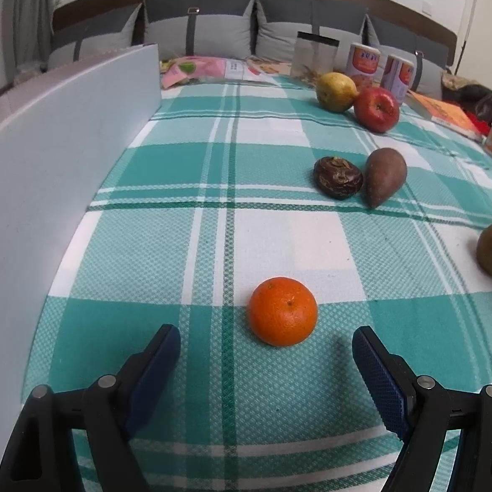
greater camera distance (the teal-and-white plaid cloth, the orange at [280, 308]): The teal-and-white plaid cloth.
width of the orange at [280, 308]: 3.2 centimeters.
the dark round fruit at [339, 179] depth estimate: 18.9 centimeters.
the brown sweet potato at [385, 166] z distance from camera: 19.0 centimeters.
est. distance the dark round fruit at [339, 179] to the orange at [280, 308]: 12.5 centimeters.
